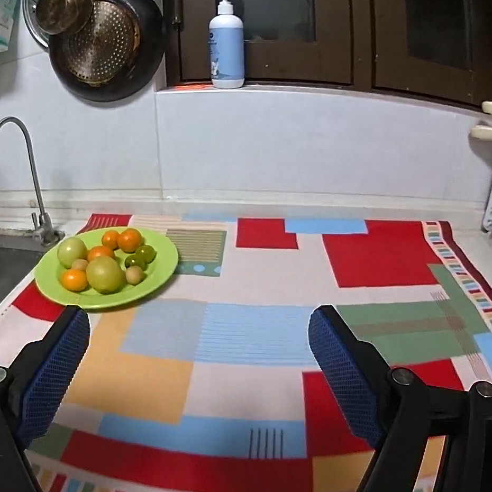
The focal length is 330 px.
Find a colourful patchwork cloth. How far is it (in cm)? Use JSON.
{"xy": [201, 422], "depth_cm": 25.0}
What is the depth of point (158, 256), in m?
0.49
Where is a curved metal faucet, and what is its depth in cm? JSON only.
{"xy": [45, 233], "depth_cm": 58.3}
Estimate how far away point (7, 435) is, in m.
0.05
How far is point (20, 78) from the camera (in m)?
0.56
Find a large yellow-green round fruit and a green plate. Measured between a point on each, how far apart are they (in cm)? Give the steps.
Large yellow-green round fruit: pixel (104, 272), depth ≈ 41.0 cm
Green plate: pixel (48, 269), depth ≈ 45.7 cm
Gap across the image ≈ 10.6 cm
Depth gap = 45.7 - 41.0 = 4.7 cm
Distance = √(gap across the image² + depth gap²) = √(10.6² + 4.7²) = 11.6 cm
